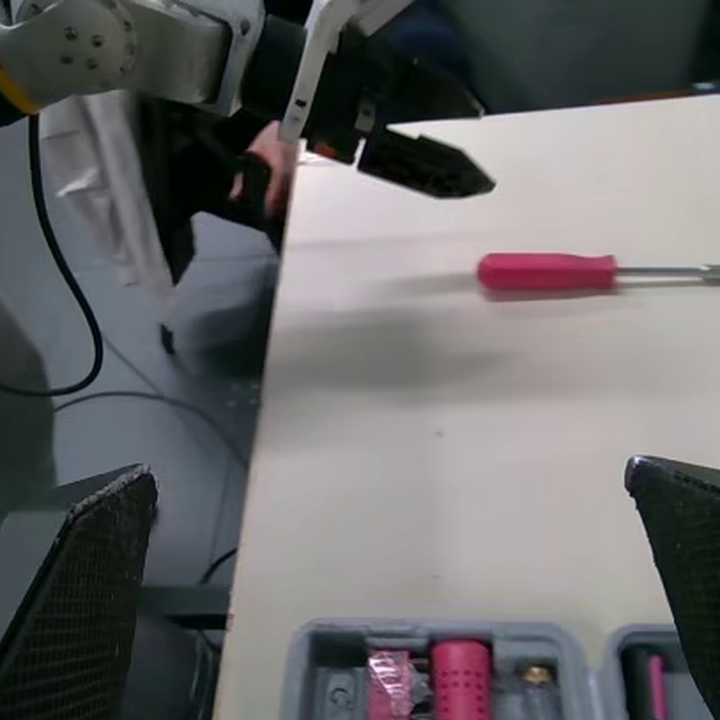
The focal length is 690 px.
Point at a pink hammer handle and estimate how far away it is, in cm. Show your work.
Position in the image: (505, 273)
Endpoints: (478, 272), (614, 272)
Size in the image = 614 - 478 = 136 px
True size ≈ 8.5 cm
Depth = focal length × true size / size in the image = 690 × 8.5 / 136 = 43.1 cm
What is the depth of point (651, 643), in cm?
27.6
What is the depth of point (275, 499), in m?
0.372
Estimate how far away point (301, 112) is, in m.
0.345
